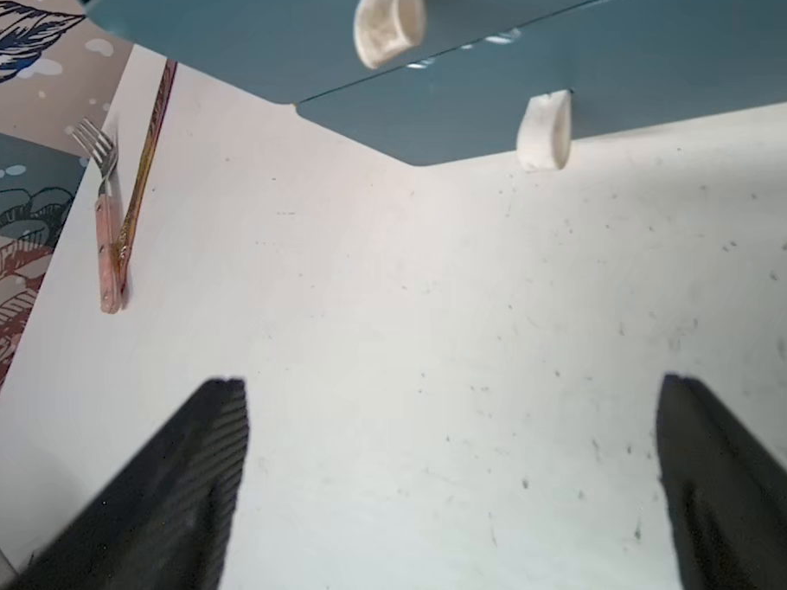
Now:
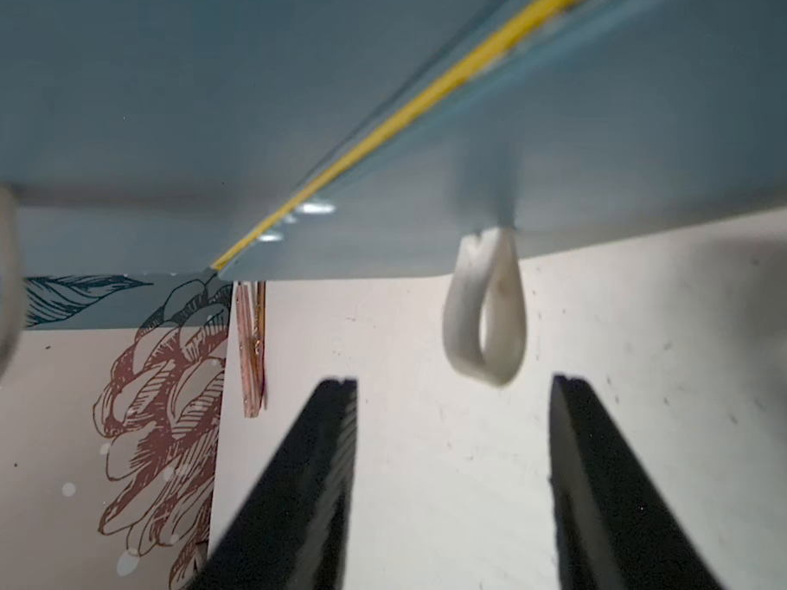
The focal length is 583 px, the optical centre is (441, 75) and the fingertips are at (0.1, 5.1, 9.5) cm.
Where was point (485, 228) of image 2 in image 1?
[556, 90]
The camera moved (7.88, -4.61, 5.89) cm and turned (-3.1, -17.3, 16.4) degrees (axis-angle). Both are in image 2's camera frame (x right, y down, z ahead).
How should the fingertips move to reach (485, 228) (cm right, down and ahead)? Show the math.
In image 1: (556, 90)
Lens distortion: small
With the camera's turn undone = (556, 90) rotated by (3.1, 17.3, -16.4) degrees = (749, -6)
Disparity in x = 749 - 485 = 264 px
Pixels from centre = 749 - 441 = 308 px
Depth = (focal length × move right - pixels from centre × move ahead) / disparity = (583 × 7.88 - 308 × 5.89) / 264 = (4594.04 - 1814.12) / 264 = 2779.92 / 264 = 10.5 cm
Right of the camera ≈ 0.8 cm
Down from the camera ≈ 2.6 cm
Offset = (right, down, depth) - fingertips = (0.8, 2.6, 10.5) - (0.1, 5.1, 9.5) = (0.7, -2.5, 1.0) cm
Between the fingers? no
